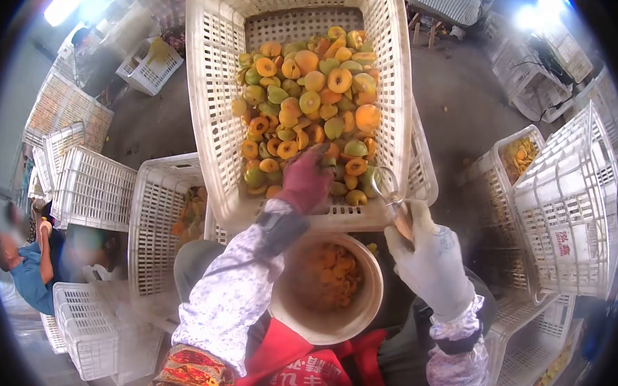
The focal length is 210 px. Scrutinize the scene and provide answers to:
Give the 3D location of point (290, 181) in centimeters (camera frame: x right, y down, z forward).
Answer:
(-3.3, -2.1, 38.0)

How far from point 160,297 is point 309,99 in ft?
2.610

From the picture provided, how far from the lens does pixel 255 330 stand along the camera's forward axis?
0.331m

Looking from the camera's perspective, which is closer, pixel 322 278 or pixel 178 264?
pixel 178 264

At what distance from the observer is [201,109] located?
1.033 ft

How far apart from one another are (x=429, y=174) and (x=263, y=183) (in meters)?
0.390

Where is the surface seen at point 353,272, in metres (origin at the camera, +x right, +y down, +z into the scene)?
(0.131, 0.232, 0.585)

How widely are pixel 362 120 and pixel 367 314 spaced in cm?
42.4

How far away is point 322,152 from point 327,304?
462mm

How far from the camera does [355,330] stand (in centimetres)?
39.4

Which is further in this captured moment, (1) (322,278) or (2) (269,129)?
(1) (322,278)

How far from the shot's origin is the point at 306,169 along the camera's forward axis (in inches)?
15.00

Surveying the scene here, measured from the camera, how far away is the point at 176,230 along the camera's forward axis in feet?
2.306

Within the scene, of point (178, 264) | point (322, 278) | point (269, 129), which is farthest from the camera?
point (322, 278)

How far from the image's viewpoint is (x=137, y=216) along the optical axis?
52.7cm

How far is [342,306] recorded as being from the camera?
1.907 ft

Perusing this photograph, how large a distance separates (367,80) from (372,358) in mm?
509

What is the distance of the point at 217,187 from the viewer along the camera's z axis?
15.24 inches

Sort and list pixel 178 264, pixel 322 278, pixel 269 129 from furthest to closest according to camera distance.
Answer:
pixel 322 278 → pixel 269 129 → pixel 178 264

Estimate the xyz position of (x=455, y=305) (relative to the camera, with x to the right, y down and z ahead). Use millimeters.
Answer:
(147, 111, 153)

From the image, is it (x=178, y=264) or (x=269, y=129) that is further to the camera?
(x=269, y=129)

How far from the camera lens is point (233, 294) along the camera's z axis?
0.231m

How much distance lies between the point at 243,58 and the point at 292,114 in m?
0.208
